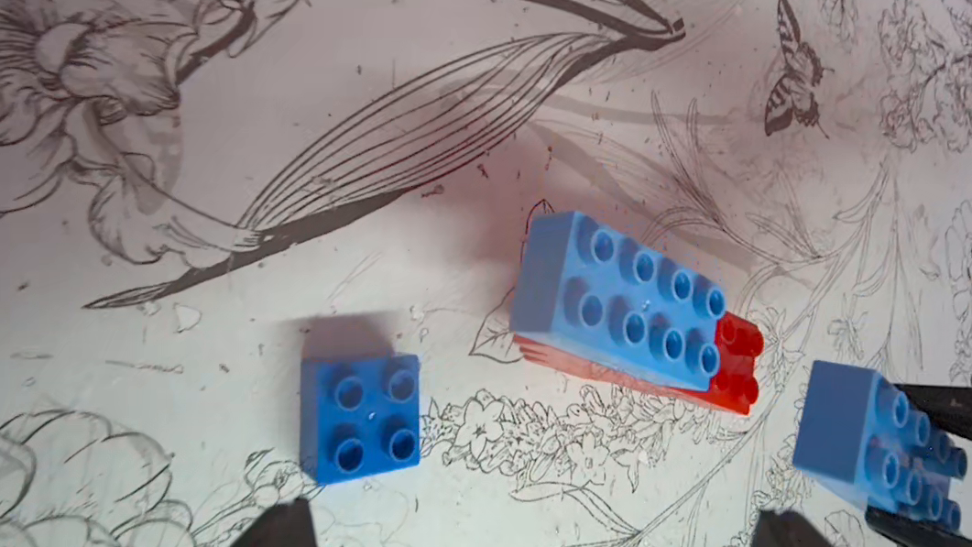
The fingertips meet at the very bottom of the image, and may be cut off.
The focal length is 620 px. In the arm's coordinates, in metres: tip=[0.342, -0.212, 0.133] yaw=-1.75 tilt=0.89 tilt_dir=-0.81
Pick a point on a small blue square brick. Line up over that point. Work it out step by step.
Small blue square brick: pixel (356, 395)
Going straight down, the gripper lands at: (331, 450)
Offset right in the picture ~ 0.006 m
Offset up in the picture ~ 0.013 m
Picture right, in the arm's axes = (cos(yaw), sin(yaw)) = (cos(-1.75), sin(-1.75)) = (-0.178, -0.984)
Picture up, in the arm's axes = (-sin(yaw), cos(yaw)) = (0.984, -0.178)
Move = offset right * picture right + offset up * picture up = 0.006 * (-0.178, -0.984) + 0.013 * (0.984, -0.178) = (0.012, -0.008) m
Goal = tip + move = (0.342, -0.212) + (0.012, -0.008) = (0.354, -0.220) m
Length of the move = sqrt(0.012**2 + (-0.008)**2) = 0.014 m
Lined up to begin with (within 0.02 m)? 0.014 < 0.02, so yes
